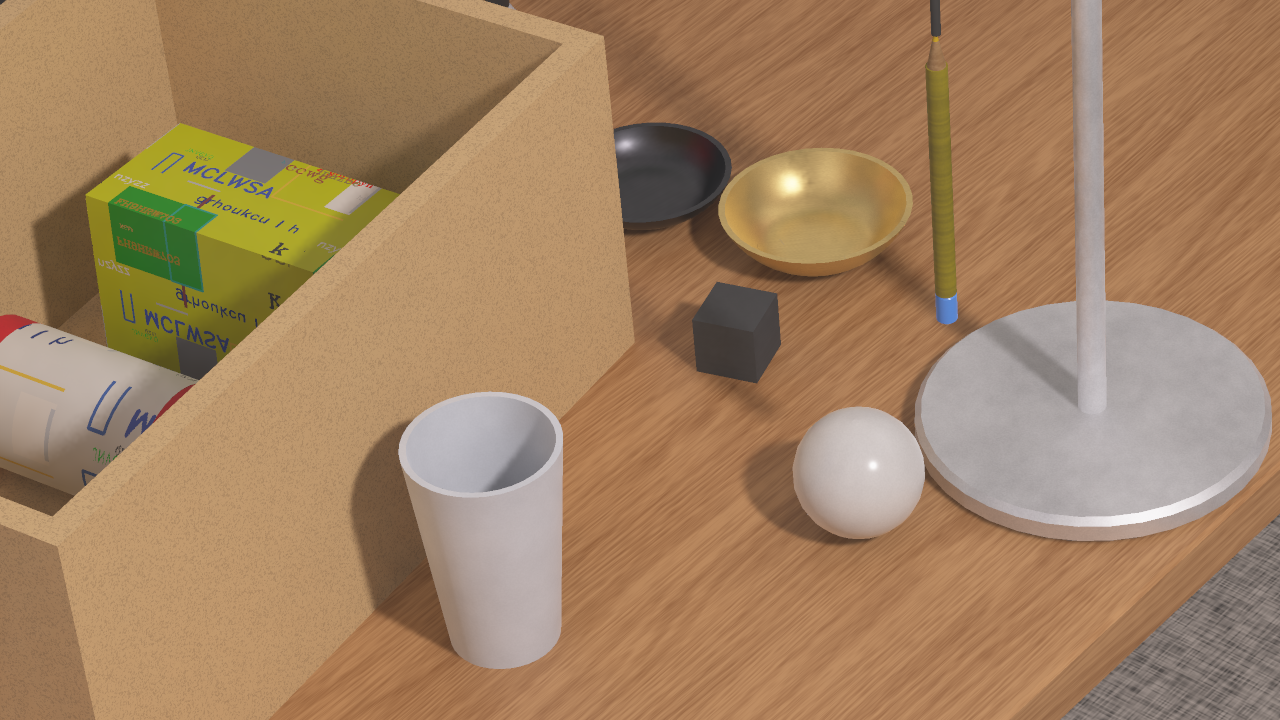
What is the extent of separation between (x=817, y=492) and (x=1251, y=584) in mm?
1296

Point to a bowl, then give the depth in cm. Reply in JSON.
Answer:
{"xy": [815, 210], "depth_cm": 197.6}

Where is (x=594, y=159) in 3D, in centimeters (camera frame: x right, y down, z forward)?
(-2.0, -8.8, 183.3)

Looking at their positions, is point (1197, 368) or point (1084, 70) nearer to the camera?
point (1084, 70)

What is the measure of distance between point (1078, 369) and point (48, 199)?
482 millimetres

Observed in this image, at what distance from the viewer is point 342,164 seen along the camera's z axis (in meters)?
1.936

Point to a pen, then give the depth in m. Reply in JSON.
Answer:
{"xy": [941, 184], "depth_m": 1.654}

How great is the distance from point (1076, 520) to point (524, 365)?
253mm

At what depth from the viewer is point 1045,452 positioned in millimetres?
1808

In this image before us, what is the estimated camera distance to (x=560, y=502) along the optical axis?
1.712 meters

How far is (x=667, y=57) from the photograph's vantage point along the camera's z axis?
82.45 inches

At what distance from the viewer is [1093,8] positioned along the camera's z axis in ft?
5.558

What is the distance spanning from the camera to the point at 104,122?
193.7 centimetres

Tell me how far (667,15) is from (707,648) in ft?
1.576

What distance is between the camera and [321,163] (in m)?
1.945

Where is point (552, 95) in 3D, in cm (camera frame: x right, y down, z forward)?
(-3.8, -11.4, 178.6)

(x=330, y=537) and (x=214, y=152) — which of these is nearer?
(x=330, y=537)

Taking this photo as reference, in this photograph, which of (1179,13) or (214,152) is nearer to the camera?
(214,152)

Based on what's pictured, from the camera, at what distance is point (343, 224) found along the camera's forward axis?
1.825 m
